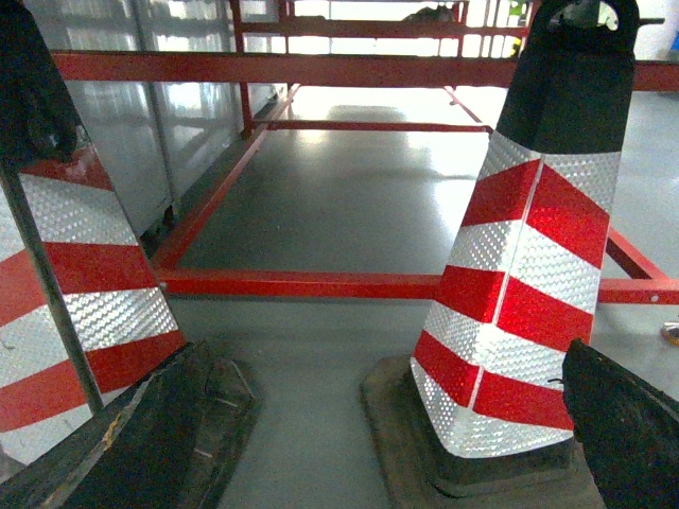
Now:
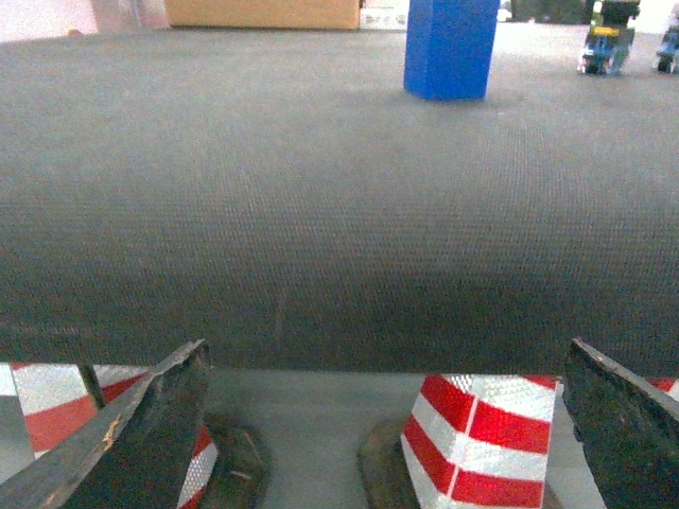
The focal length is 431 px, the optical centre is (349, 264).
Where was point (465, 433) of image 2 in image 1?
[492, 323]
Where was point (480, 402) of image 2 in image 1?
[510, 279]
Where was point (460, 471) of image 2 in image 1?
[485, 374]
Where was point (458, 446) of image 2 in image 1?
[483, 343]
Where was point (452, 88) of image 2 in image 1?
out of view
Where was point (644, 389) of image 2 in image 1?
on the gripper
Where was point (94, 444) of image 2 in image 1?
on the gripper
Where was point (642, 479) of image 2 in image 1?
on the gripper
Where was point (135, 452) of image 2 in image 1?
on the gripper
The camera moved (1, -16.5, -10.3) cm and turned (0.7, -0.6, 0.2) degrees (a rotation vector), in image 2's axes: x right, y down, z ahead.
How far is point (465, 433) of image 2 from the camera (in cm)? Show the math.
In image 1: (492, 323)
Lens distortion: small
Without the rotation = (492, 323) rotated by (-0.7, 0.6, -0.2) degrees = (497, 328)
Shift in y = 328 - 433 = -105 px
Pixels from centre = 328 - 264 = 64 px
Depth = (focal length · move down - pixels from centre · move ahead) / shift = (431 · (-16.5) - 64 · (-10.3)) / (-105) = (-7111.5 - (-659.2)) / (-105) = -6452.3 / (-105) = 61.5 cm
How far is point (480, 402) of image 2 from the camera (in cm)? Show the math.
In image 1: (510, 279)
Lens distortion: small
Without the rotation = (510, 279) rotated by (-0.7, 0.6, -0.2) degrees = (515, 284)
Shift in y = 284 - 402 = -118 px
Pixels from centre = 284 - 264 = 20 px
Depth = (focal length · move down - pixels from centre · move ahead) / shift = (431 · (-16.5) - 20 · (-10.3)) / (-118) = (-7111.5 - (-206)) / (-118) = -6905.5 / (-118) = 58.5 cm
